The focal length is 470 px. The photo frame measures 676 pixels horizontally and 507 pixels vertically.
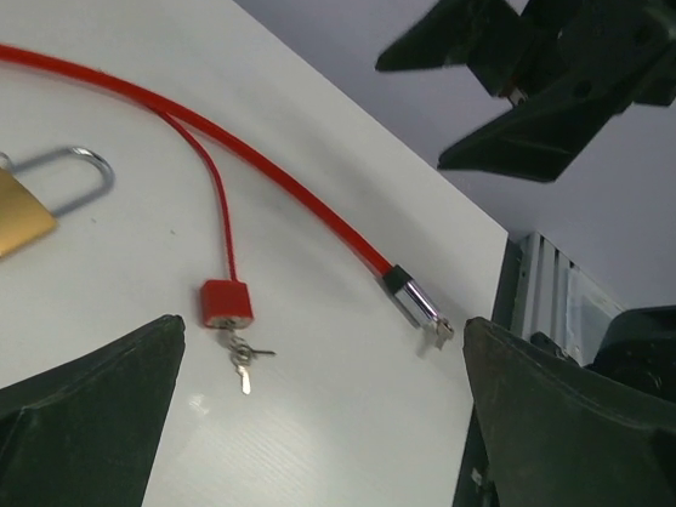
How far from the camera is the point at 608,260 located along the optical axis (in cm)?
68.2

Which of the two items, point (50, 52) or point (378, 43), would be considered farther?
point (378, 43)

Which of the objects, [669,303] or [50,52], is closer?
[50,52]

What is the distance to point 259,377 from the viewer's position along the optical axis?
1.076 ft

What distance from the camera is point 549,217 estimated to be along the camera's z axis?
68.2 centimetres

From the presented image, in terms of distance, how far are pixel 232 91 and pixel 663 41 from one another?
1.299 feet

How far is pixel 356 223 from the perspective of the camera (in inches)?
19.13

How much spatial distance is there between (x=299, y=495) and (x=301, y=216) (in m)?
0.244

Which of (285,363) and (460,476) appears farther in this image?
(460,476)

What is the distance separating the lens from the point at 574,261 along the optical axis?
2.307 feet

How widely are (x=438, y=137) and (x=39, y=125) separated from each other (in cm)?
49.2

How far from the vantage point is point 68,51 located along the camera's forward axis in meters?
0.414

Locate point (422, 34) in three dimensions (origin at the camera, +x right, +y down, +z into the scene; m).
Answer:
(0.055, -0.141, 0.307)

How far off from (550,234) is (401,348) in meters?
0.395

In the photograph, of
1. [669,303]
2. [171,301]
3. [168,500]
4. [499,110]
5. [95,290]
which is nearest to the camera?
[168,500]

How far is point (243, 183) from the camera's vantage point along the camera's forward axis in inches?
17.02

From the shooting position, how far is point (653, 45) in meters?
0.222

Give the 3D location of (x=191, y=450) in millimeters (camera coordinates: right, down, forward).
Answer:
(-88, 118, 277)

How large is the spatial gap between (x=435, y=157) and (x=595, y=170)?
0.211m

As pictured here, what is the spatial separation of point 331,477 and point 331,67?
21.65 inches

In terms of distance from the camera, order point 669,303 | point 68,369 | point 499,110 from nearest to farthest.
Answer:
point 68,369 → point 499,110 → point 669,303

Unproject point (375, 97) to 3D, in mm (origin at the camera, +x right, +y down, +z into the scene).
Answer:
(53, -220, 674)

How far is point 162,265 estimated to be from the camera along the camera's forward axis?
0.340 m
